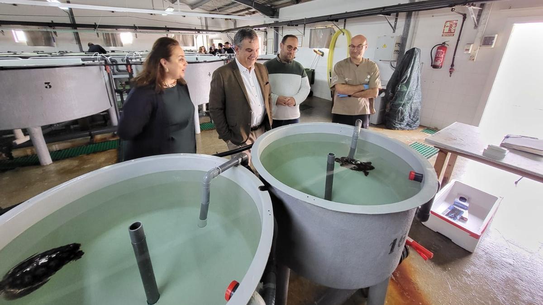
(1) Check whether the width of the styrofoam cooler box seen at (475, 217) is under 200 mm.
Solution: nope
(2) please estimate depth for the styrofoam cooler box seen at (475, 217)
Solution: 180.8 cm or so.
